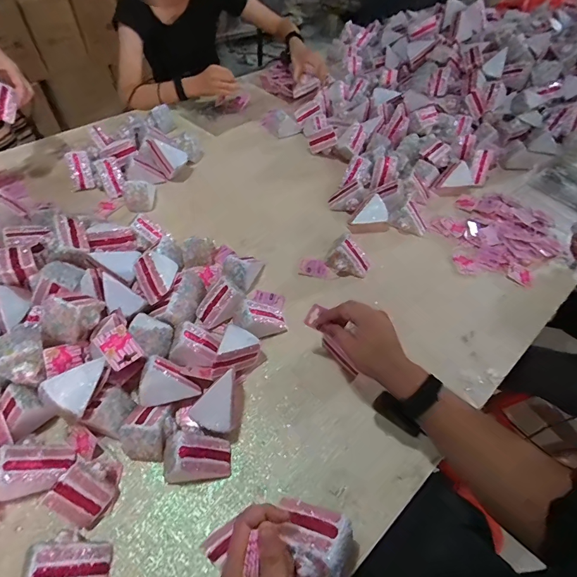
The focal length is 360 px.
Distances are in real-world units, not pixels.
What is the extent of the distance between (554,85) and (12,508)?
1606 millimetres

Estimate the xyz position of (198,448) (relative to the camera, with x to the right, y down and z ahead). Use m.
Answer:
(-0.122, 0.219, 0.493)

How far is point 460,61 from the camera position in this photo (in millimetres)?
1083

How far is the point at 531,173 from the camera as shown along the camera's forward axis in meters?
1.008

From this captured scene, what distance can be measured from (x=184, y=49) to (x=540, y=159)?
120.2 centimetres

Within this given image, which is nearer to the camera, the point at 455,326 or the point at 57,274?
the point at 57,274

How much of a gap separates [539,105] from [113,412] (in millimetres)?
1429

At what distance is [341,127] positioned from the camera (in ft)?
3.407

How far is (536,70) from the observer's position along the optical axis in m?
1.098

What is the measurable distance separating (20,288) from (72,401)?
0.886ft

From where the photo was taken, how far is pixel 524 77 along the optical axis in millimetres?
1097

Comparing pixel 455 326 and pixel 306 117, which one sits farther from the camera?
pixel 306 117

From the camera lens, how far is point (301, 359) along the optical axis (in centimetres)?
64.2

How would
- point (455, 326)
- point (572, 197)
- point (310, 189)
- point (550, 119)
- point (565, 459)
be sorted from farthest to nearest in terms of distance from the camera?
point (565, 459)
point (550, 119)
point (572, 197)
point (310, 189)
point (455, 326)

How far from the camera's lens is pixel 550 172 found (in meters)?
1.005

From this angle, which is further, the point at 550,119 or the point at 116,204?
the point at 550,119

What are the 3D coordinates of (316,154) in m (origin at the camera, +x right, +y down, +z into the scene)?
(0.080, -0.390, 1.055)

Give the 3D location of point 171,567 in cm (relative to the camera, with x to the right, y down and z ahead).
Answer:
(-14.5, 34.7, 45.1)

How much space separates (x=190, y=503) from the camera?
494mm

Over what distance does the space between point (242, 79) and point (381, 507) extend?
4.286ft

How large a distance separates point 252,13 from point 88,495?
144.9 centimetres

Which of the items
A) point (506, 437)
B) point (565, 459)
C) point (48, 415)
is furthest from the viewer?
point (565, 459)

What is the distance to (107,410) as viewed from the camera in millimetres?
503
